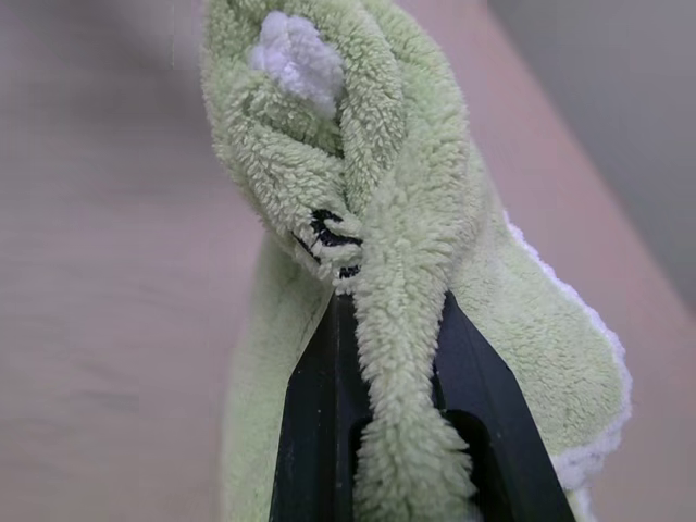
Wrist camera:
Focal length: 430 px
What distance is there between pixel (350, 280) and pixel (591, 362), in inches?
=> I'd say 3 inches.
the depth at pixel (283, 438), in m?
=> About 0.06 meters.
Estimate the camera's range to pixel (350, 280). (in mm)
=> It's 67 millimeters away.
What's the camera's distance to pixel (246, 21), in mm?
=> Estimated at 75 millimeters.
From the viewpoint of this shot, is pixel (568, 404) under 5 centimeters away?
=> No.
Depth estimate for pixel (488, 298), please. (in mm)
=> It's about 111 millimeters away.
